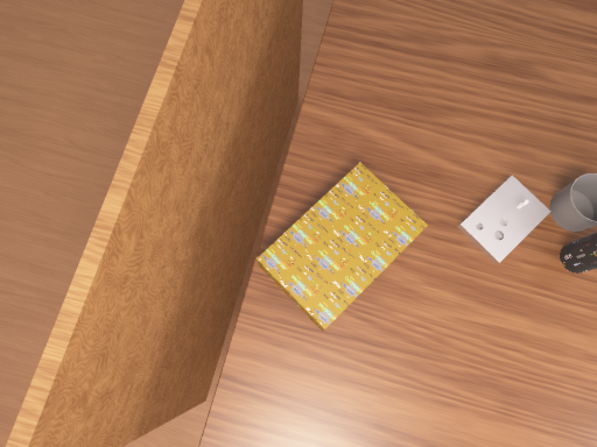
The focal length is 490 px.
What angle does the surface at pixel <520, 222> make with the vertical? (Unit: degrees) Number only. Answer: 90
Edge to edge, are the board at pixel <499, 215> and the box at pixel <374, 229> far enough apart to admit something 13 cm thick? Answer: No
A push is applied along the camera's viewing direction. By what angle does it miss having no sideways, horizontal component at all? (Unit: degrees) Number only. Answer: 15
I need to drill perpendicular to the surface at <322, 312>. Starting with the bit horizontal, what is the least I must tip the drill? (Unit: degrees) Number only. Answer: 90
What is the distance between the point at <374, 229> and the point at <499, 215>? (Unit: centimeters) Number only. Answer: 23
